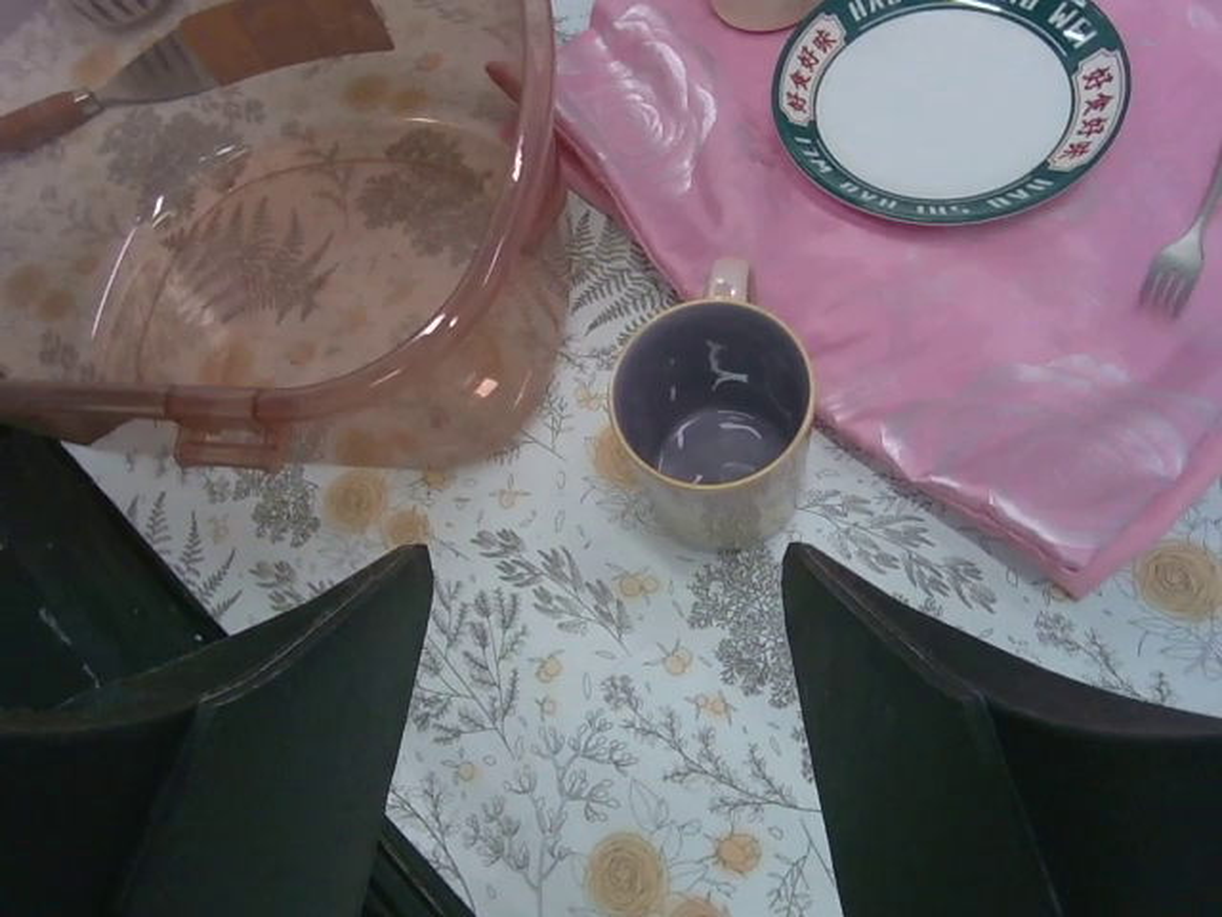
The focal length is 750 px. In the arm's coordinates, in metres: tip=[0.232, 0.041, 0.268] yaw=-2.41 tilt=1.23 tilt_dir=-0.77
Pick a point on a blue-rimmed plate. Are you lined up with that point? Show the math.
Blue-rimmed plate: pixel (936, 113)
Going straight down, the gripper lands at: (700, 676)
Gap right in the picture ≈ 0.157 m
Gap up in the picture ≈ 0.327 m
Picture right, in the arm's axes = (cos(yaw), sin(yaw)) = (cos(-2.41), sin(-2.41)) = (-0.744, -0.668)
Picture up, in the arm's axes = (-sin(yaw), cos(yaw)) = (0.668, -0.744)
Move = gap right · picture right + gap up · picture up = 0.157 · (-0.744, -0.668) + 0.327 · (0.668, -0.744) = (0.102, -0.348) m
Target = tip + move = (0.232, 0.041) + (0.102, -0.348) = (0.334, -0.307) m
Distance to move = √(0.102² + (-0.348)²) = 0.363 m
Lined up (within 0.02 m)? 0.363 ≥ 0.02, so no
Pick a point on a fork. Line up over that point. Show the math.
Fork: pixel (1177, 268)
Going straight down, the gripper lands at: (700, 676)
Gap right in the picture ≈ 0.264 m
Gap up in the picture ≈ 0.206 m
Picture right, in the arm's axes = (cos(yaw), sin(yaw)) = (cos(-2.41), sin(-2.41)) = (-0.744, -0.668)
Picture up, in the arm's axes = (-sin(yaw), cos(yaw)) = (0.668, -0.744)
Move = gap right · picture right + gap up · picture up = 0.264 · (-0.744, -0.668) + 0.206 · (0.668, -0.744) = (-0.059, -0.330) m
Target = tip + move = (0.232, 0.041) + (-0.059, -0.330) = (0.173, -0.289) m
Distance to move = √((-0.059)² + (-0.330)²) = 0.335 m
Lined up before the move (within 0.02 m)? 0.335 ≥ 0.02, so no
